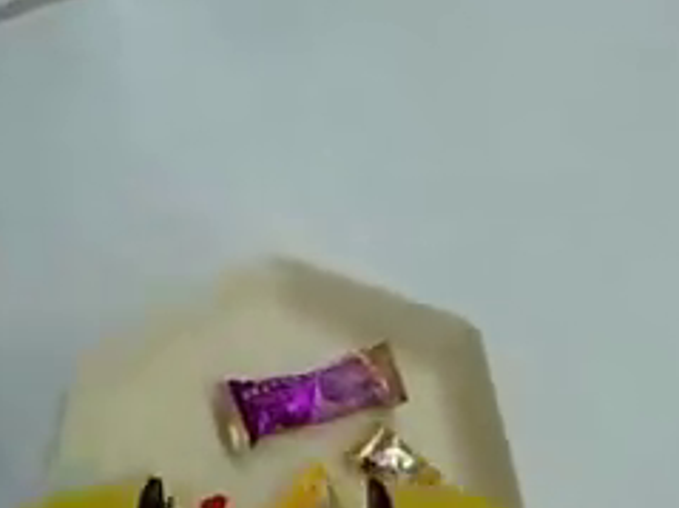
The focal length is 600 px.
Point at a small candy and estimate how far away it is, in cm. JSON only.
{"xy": [353, 384], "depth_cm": 27.5}
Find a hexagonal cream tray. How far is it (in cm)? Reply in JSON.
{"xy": [276, 313], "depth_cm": 32.6}
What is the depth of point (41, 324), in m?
0.338
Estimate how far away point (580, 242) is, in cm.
36.2
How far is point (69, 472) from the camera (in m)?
0.250
